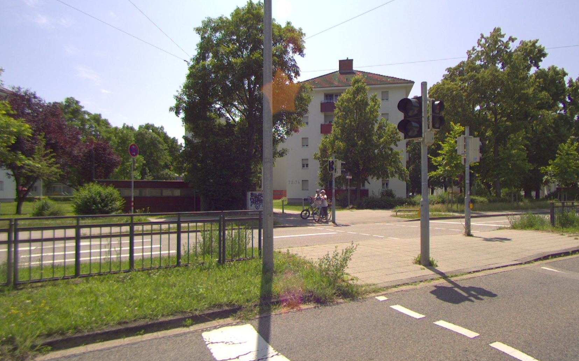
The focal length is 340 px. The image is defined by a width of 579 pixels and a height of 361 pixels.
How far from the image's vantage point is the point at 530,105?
1605 inches

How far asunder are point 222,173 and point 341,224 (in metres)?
9.64

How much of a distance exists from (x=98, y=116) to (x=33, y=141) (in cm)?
4129

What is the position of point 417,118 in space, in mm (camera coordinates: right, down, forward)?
(2318, -1088, 6191)

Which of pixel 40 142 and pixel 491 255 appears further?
pixel 40 142

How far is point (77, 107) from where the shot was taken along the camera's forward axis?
6117 cm

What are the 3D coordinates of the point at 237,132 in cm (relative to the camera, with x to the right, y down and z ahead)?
(-338, -300, 2252)

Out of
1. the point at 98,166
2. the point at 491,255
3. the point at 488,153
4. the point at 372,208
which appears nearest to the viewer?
the point at 491,255

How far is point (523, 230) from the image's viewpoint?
34.3 ft

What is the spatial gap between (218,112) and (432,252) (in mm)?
18783

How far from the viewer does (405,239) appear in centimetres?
871

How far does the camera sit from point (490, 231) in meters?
10.5

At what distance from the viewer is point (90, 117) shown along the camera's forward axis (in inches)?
2664

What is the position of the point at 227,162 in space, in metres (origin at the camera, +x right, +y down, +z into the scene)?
(-3.87, -1.09, 21.77)

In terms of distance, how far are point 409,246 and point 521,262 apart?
2.13 metres

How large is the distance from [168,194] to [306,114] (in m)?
24.5

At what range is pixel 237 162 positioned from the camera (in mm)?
22980

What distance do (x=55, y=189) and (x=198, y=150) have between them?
236ft

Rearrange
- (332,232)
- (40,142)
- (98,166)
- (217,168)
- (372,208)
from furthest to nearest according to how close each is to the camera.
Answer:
(98,166), (40,142), (372,208), (217,168), (332,232)

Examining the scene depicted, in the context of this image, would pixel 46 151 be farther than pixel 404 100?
Yes

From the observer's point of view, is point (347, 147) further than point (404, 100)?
Yes

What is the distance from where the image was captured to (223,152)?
21502mm

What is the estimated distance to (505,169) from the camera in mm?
28700
